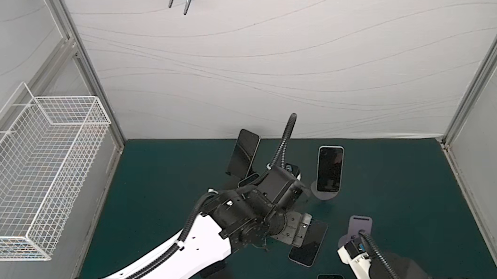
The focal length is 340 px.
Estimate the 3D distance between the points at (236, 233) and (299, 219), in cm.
20.3
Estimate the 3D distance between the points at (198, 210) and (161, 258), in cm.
8.9
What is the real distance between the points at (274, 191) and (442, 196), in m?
0.770
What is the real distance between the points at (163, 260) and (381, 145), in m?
0.994
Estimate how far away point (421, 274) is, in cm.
52.5
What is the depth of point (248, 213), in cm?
50.6
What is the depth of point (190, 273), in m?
0.474
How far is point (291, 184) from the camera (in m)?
0.555
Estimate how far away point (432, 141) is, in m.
1.270
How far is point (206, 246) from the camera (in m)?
0.498
